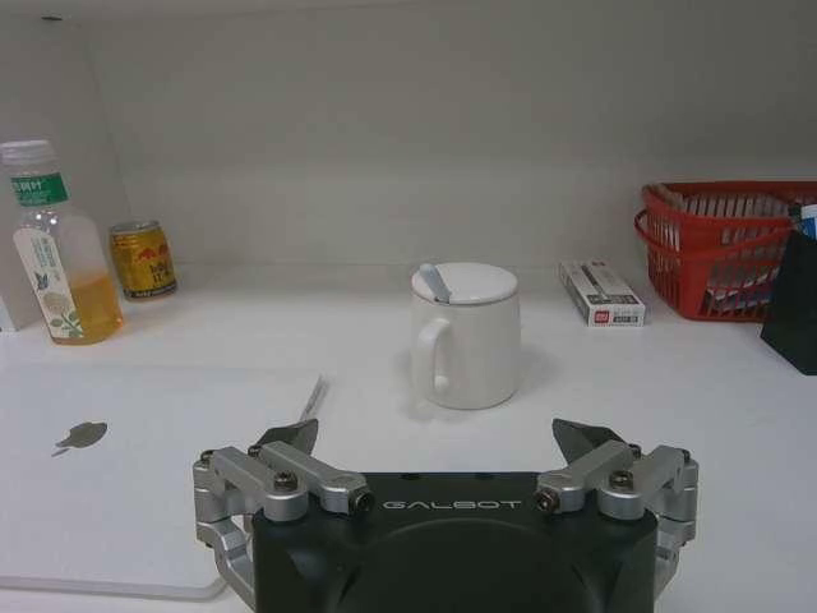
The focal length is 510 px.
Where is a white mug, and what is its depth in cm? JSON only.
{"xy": [466, 351], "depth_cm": 38.1}
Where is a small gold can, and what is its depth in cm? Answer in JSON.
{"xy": [141, 249], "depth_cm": 61.2}
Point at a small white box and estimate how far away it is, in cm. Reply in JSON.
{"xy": [605, 300], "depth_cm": 53.4}
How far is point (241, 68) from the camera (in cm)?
64.2
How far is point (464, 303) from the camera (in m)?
0.37
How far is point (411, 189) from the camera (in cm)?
68.0
